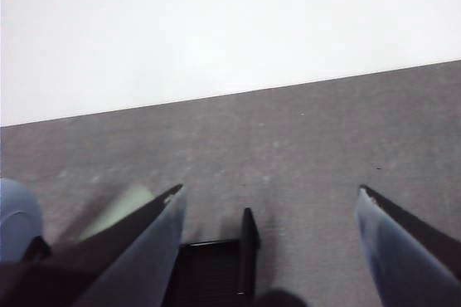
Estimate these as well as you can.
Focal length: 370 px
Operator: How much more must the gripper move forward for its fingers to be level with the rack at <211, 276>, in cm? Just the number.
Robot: 28.2
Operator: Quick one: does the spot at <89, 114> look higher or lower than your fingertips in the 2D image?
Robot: higher
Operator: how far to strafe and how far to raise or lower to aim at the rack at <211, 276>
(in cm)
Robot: left 8.0 / down 30.7
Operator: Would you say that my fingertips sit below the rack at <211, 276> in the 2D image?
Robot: no
